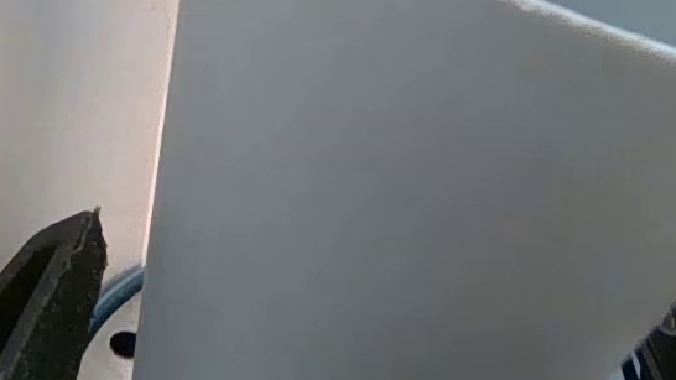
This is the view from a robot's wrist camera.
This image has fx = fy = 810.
In this picture, how far from the camera is the cup at (x=429, y=227) in m? 0.077 m, roughly.
Compute the depth of pixel (x=477, y=362) in camera coordinates. (in m) 0.086 m from the camera.
Tell me how far into the scene pixel (x=337, y=276) sits, measured from the camera. (in m) That's 0.082 m.
